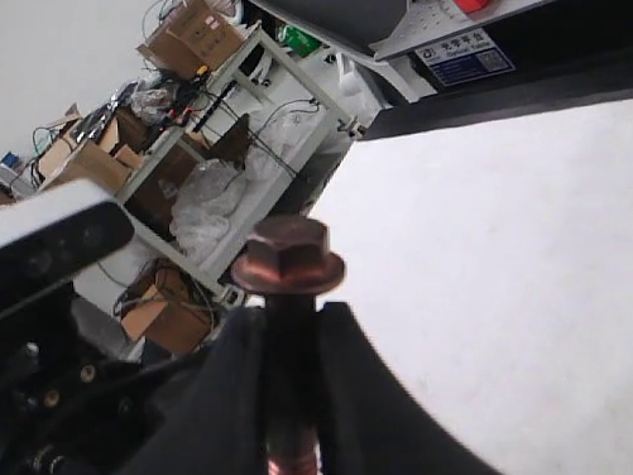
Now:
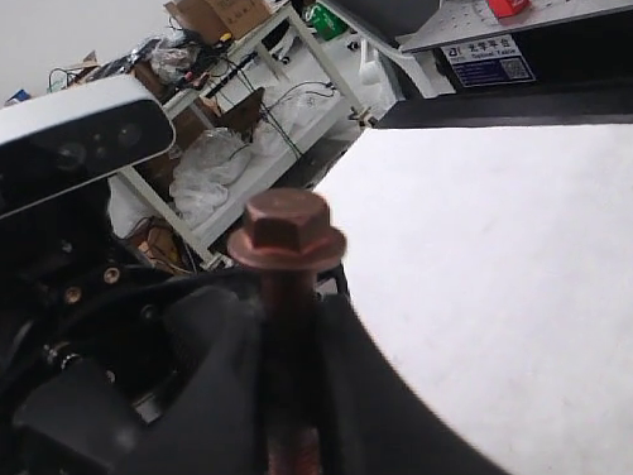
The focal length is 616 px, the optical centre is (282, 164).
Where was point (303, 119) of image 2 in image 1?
[292, 138]
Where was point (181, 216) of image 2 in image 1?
[185, 254]
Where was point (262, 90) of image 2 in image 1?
[246, 116]
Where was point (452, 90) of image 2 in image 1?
[434, 90]
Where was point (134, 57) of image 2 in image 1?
[114, 104]
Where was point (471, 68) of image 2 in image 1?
[449, 67]
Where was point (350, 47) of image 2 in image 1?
[327, 60]
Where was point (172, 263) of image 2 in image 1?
[184, 301]
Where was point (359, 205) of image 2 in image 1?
[359, 223]
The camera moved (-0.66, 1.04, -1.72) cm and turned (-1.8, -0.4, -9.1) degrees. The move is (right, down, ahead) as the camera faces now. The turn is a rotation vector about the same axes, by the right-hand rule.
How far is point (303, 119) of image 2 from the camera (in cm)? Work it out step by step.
Same point in image 1: (292, 138)
Lens distortion: small
Without the rotation = (292, 138) rotated by (1.8, 0.4, 9.1) degrees = (302, 121)
Disparity in y = 121 - 119 = 2 px, too small to triangulate
Depth ≈ 271.9 cm
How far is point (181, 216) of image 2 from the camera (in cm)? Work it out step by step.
Same point in image 1: (185, 254)
Lens distortion: small
Without the rotation = (185, 254) rotated by (1.8, 0.4, 9.1) degrees = (178, 218)
Disparity in x = 178 - 181 = -3 px, too small to triangulate
Depth ≈ 263.3 cm
